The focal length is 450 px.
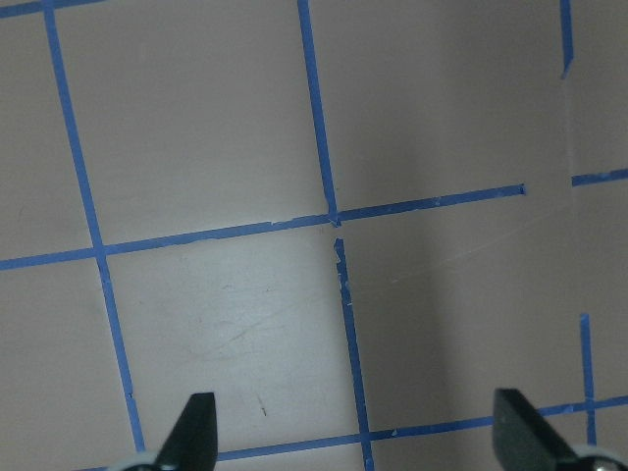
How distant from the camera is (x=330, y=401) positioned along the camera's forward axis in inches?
18.90

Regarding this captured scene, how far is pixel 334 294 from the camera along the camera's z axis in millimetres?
464

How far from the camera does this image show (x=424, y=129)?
44.0cm

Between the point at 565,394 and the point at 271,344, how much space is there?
1.030ft

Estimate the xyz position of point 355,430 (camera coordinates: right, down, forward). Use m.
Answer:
(0.042, 0.205, 0.484)

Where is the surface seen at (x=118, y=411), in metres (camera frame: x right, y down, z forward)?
(-0.210, 0.185, 0.482)

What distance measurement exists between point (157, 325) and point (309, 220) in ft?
0.626

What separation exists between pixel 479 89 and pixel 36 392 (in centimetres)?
54.6

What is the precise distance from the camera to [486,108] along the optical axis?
1.435 feet

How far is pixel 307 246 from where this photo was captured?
457 mm

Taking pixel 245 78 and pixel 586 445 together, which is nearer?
pixel 245 78

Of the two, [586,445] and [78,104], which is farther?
[586,445]

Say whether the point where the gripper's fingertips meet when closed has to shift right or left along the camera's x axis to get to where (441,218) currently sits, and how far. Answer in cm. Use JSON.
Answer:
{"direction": "right", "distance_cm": 11.1}

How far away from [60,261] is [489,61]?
465mm

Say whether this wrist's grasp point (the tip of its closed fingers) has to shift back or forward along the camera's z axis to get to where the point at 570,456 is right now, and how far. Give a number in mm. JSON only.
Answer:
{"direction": "back", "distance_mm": 51}

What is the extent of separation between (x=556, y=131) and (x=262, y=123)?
0.285 meters

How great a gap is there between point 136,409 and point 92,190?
0.765ft

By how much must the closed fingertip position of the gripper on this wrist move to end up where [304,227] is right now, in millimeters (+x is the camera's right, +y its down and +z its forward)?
(-24, -68, 294)

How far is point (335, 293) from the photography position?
18.25 inches

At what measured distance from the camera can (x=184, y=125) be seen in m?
0.441

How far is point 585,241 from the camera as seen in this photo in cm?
45.5

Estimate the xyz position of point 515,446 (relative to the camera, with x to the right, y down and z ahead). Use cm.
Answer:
(5.6, 5.9, 12.8)

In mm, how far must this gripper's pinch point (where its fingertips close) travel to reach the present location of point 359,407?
345

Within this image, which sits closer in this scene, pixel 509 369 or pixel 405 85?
pixel 405 85

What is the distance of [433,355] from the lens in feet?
1.550
